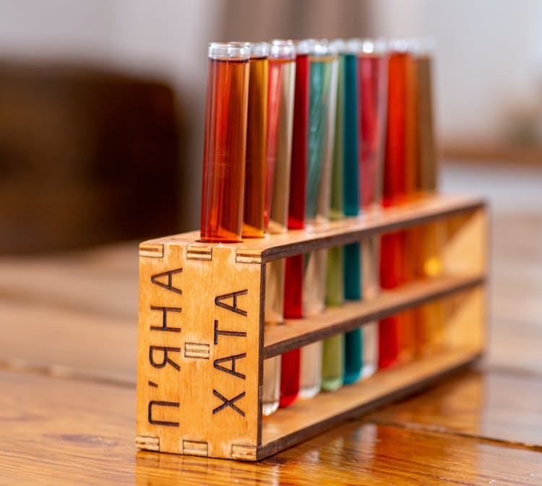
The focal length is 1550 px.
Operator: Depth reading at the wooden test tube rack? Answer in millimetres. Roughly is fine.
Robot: Roughly 591 mm.
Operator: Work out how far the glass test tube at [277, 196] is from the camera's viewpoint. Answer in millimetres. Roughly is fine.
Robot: Depth: 641 mm.
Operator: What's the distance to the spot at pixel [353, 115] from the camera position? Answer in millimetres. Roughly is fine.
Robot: Close to 688 mm.
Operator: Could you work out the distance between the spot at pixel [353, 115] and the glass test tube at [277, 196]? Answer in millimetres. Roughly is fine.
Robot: Roughly 69 mm in a straight line.
